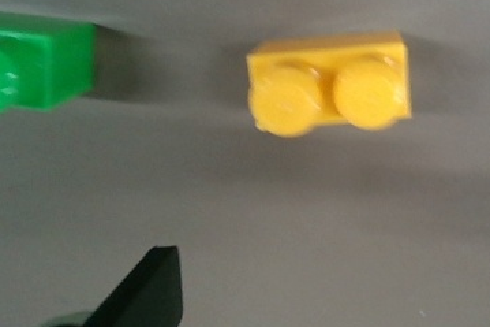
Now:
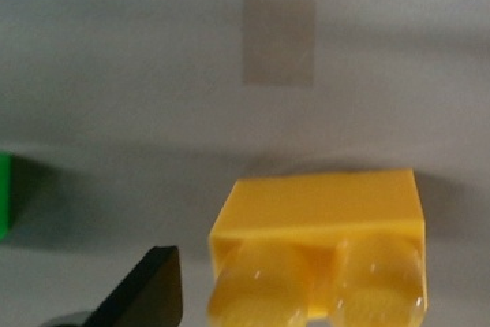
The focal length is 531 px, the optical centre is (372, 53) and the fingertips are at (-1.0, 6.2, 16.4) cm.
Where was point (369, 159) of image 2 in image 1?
[366, 23]
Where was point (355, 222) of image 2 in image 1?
[352, 46]
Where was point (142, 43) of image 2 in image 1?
out of view
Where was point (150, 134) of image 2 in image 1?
[199, 6]
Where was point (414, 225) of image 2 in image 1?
[395, 48]
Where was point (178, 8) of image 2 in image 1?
out of view
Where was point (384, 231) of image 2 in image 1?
[373, 52]
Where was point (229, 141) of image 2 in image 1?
[259, 9]
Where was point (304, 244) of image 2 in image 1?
[315, 64]
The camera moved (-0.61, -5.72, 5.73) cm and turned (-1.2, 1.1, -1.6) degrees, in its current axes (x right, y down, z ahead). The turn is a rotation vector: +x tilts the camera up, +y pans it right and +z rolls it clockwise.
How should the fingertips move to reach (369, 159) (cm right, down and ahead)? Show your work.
In image 1: (366, 23)
Lens distortion: small
With the camera's turn undone = (366, 23) rotated by (1.2, -1.1, 1.6) degrees = (357, 12)
Parallax in y = 12 - 159 = -147 px
Pixels from centre = 12 - 53 = -41 px
Depth = (focal length * move down - pixels from centre * move ahead) / parallax = (531 * (-5.72) - (-41) * 5.73) / (-147) = (-3037.32 - (-234.93)) / (-147) = -2802.39 / (-147) = 19.1 cm
Right of the camera = (x - centre x) * depth / focal length = (369 - 372) * 19.1 / 531 = -0.1 cm
Down from the camera = (y - centre y) * depth / focal length = (159 - 53) * 19.1 / 531 = 3.8 cm
Offset = (right, down, depth) - fingertips = (-0.1, 3.8, 19.1) - (-1.0, 6.2, 16.4) = (0.9, -2.4, 2.7) cm
Between the fingers? no
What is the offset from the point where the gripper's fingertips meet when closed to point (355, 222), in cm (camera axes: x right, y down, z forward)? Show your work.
In image 1: (352, 46)
Lens distortion: small
With the camera's turn undone = (352, 46) rotated by (1.2, -1.1, 1.6) degrees = (342, 34)
Parallax in y = 34 - 222 = -188 px
Pixels from centre = 34 - 53 = -19 px
Depth = (focal length * move down - pixels from centre * move ahead) / parallax = (531 * (-5.72) - (-19) * 5.73) / (-188) = (-3037.32 - (-108.87)) / (-188) = -2928.45 / (-188) = 15.6 cm
Right of the camera = (x - centre x) * depth / focal length = (355 - 372) * 15.6 / 531 = -0.5 cm
Down from the camera = (y - centre y) * depth / focal length = (222 - 53) * 15.6 / 531 = 5.0 cm
Offset = (right, down, depth) - fingertips = (-0.5, 5.0, 15.6) - (-1.0, 6.2, 16.4) = (0.5, -1.2, -0.8) cm
Between the fingers? maybe
